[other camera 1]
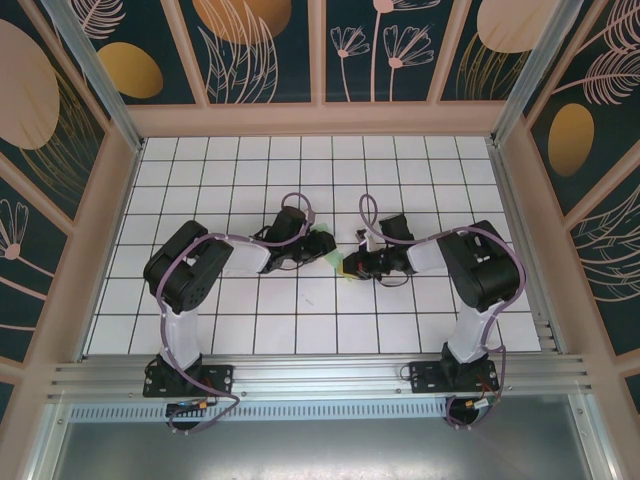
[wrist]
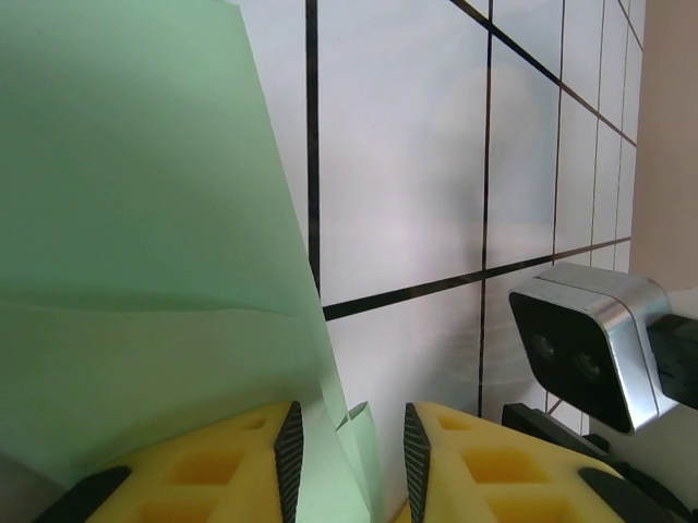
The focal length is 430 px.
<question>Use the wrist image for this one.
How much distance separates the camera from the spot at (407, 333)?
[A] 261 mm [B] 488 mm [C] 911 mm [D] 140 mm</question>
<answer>D</answer>
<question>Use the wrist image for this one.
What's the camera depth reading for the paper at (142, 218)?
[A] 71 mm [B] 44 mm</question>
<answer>A</answer>
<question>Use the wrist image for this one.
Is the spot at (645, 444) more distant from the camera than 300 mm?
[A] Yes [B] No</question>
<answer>B</answer>
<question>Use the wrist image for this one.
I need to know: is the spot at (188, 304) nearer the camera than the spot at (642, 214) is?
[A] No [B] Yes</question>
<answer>B</answer>
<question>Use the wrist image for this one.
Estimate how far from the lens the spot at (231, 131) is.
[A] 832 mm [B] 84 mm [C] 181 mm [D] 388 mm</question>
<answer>B</answer>
